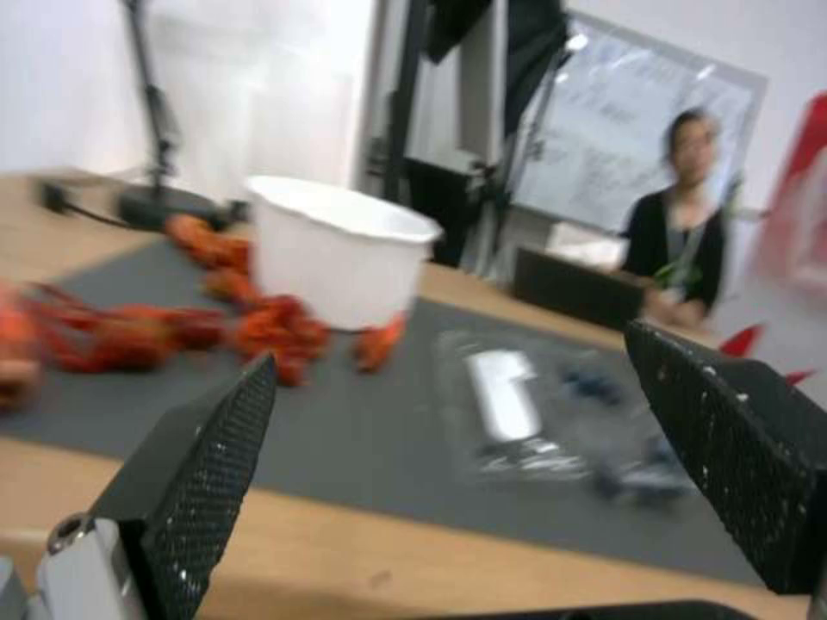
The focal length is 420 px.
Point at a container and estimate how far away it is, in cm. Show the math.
Position in the image: (345, 251)
Edge pixels: (254, 229), (417, 283)
Size in the image = √((417 − 254)² + (283 − 229)²) = 172 px
True size ≈ 18.2 cm
Depth = focal length × true size / size in the image = 420 × 18.2 / 172 = 44.4 cm
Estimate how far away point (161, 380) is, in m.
0.304
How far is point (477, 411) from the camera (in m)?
0.378
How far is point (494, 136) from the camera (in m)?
1.290
